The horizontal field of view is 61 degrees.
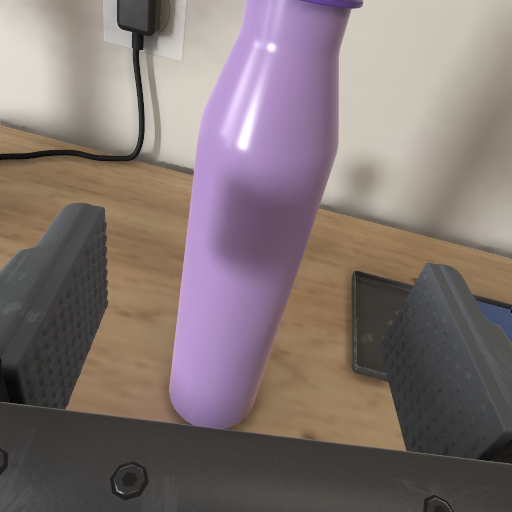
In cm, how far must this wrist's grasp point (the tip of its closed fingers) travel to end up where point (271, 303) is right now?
6.4

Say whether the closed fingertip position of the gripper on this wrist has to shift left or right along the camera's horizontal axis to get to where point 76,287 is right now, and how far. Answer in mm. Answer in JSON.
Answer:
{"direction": "left", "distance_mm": 42}

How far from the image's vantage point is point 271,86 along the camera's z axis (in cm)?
13.8

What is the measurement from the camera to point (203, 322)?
200mm

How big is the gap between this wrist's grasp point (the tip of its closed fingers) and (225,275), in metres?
0.050

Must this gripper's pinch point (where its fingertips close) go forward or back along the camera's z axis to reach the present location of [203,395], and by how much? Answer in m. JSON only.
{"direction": "forward", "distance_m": 0.101}

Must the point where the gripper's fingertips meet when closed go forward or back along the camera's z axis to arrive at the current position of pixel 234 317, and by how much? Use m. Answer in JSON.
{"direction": "forward", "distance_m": 0.062}

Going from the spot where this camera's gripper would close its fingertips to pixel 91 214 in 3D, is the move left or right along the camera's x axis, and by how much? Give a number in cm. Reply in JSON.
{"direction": "left", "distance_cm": 4.3}

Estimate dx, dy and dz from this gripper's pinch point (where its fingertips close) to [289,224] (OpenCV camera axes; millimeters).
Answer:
(12, -21, 34)

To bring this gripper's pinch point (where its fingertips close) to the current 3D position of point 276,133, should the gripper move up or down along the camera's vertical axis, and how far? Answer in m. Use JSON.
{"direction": "up", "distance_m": 0.049}

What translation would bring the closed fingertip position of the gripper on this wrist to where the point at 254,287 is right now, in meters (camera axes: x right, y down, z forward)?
(-0.002, 0.005, 0.051)

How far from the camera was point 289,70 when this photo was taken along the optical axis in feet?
0.445

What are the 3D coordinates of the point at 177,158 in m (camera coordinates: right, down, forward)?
(-0.089, -0.111, 0.494)

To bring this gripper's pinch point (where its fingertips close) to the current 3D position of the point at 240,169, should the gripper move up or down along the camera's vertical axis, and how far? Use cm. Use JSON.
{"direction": "up", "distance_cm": 3.8}

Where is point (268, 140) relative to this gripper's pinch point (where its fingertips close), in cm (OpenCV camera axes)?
(0.3, -4.7, 1.2)

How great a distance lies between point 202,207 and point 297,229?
3.8 centimetres

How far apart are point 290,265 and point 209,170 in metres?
0.054

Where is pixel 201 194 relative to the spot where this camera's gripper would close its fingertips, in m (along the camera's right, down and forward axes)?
(-0.022, -0.032, 0.036)

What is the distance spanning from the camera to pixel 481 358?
98 millimetres

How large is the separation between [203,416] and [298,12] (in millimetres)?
203
